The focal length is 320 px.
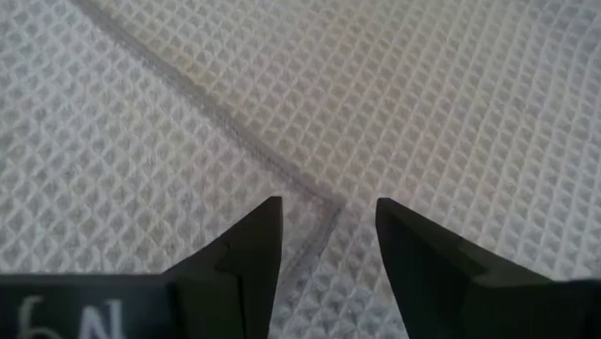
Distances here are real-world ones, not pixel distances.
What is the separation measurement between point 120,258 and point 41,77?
0.084m

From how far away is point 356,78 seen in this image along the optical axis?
0.137 metres

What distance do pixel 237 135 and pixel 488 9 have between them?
13.9 centimetres

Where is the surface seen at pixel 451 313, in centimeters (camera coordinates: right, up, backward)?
(3.0, -2.8, -6.2)

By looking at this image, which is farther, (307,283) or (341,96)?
(341,96)

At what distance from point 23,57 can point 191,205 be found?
9.7 centimetres

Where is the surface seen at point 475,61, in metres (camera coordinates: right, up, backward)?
(0.081, 0.050, -0.144)

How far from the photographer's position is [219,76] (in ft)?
0.435

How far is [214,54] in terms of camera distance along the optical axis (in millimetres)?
136

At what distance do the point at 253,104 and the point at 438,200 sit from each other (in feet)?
0.272

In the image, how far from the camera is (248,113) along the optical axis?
0.421ft

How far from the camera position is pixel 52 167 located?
11.6 cm

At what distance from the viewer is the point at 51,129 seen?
12.1 centimetres

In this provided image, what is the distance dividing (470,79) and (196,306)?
14.6cm

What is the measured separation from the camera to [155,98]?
0.418ft

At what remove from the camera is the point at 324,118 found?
13.0 centimetres

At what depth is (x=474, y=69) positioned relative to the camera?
0.143m

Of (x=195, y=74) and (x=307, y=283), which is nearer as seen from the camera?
(x=307, y=283)

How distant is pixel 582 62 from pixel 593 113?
0.089ft

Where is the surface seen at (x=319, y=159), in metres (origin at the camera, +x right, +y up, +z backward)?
(0.007, 0.004, -0.124)

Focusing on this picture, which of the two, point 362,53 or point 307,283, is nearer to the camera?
point 307,283
